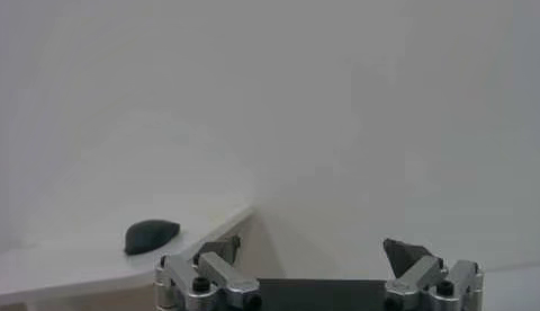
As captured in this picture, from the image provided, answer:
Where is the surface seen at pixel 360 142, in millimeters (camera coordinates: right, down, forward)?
(169, -24, 679)

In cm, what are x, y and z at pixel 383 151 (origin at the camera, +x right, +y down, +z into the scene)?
(20.9, -0.7, 67.0)

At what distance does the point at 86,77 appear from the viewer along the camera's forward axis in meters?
0.817

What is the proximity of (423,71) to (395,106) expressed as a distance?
0.076m

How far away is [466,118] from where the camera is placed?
0.621m

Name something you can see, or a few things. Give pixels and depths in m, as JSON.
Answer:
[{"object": "mouse", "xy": [152, 237], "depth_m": 0.581}]

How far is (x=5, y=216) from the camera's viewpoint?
0.941 metres

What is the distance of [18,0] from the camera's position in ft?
2.708

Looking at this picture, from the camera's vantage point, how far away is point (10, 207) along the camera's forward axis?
3.054 ft

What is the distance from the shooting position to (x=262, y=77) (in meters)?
0.712

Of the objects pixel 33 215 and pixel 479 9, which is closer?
pixel 479 9

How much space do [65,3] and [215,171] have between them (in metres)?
0.469

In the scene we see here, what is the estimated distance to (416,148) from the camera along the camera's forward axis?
652mm

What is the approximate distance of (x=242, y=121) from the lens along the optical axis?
2.425 feet

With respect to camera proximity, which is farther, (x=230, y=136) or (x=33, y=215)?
(x=33, y=215)

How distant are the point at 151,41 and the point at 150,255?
0.436 meters

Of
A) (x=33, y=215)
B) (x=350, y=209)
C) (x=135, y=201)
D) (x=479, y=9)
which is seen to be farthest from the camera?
(x=33, y=215)

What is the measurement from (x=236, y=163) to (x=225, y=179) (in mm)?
43
